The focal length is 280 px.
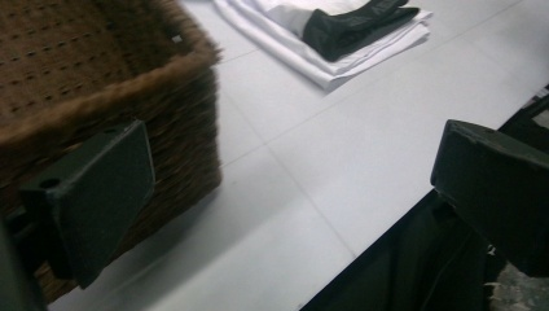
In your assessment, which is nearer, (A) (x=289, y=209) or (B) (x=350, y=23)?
(A) (x=289, y=209)

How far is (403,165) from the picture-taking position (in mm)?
237

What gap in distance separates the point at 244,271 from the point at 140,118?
12.2cm

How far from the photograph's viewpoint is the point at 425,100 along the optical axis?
0.279m

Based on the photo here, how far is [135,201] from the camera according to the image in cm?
7.6

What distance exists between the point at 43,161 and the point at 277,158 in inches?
6.22

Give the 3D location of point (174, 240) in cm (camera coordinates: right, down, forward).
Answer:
(-6.4, 5.4, 17.9)

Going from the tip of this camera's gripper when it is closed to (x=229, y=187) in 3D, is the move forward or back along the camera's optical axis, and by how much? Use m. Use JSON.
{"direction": "forward", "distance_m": 0.095}

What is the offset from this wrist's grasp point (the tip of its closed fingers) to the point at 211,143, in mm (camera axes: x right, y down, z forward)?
(-37, -2, 36)

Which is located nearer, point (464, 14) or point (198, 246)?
point (198, 246)

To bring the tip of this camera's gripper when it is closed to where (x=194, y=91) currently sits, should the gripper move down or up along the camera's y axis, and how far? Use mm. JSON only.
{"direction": "up", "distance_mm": 19}

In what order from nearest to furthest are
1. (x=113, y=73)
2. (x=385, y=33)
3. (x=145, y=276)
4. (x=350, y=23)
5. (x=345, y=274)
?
(x=145, y=276)
(x=345, y=274)
(x=113, y=73)
(x=350, y=23)
(x=385, y=33)

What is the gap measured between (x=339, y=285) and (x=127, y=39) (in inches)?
9.69

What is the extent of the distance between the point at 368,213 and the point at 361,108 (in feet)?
0.331

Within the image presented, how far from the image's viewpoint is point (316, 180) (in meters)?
0.217

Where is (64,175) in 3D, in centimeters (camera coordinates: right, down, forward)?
(-4.1, 0.4, 5.5)

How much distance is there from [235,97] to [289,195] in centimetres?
9.7

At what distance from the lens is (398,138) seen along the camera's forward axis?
0.251m

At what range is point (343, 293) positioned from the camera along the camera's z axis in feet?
0.632

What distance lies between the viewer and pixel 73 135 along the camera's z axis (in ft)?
0.265

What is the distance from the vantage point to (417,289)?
0.718 ft

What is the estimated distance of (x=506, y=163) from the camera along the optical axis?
64mm

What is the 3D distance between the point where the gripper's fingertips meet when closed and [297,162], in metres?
0.115

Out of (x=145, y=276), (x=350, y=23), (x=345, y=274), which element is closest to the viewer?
(x=145, y=276)

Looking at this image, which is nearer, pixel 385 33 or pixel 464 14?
pixel 385 33

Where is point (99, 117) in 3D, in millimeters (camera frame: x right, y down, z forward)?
(-49, -11, 78)

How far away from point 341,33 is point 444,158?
0.667ft
